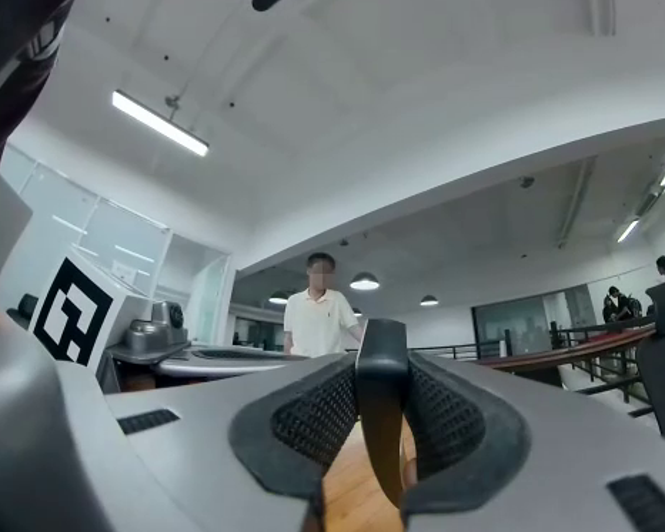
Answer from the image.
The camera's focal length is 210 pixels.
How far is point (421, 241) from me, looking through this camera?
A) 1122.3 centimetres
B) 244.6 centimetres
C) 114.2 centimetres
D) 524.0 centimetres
D) 524.0 centimetres
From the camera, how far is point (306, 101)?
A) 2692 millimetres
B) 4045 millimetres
A) 2692 millimetres
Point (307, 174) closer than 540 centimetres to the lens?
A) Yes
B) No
A) Yes
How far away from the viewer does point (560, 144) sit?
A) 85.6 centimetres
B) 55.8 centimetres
A) 85.6 centimetres
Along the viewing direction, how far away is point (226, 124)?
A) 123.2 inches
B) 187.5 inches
A) 123.2 inches
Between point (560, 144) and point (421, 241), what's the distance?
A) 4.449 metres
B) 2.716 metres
A) 4.449 metres
